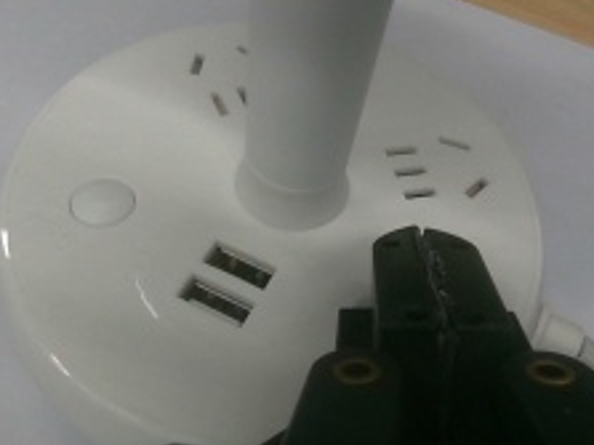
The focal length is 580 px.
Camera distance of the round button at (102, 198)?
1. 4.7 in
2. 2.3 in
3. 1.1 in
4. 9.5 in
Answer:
1.
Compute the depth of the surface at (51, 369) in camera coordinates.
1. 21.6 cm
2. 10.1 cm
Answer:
2.
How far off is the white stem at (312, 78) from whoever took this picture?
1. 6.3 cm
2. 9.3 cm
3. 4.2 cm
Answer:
2.
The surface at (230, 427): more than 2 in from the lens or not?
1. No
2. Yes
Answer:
2.
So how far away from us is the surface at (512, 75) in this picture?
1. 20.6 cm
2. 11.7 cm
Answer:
1.
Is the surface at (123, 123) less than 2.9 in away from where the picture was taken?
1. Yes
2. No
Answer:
2.
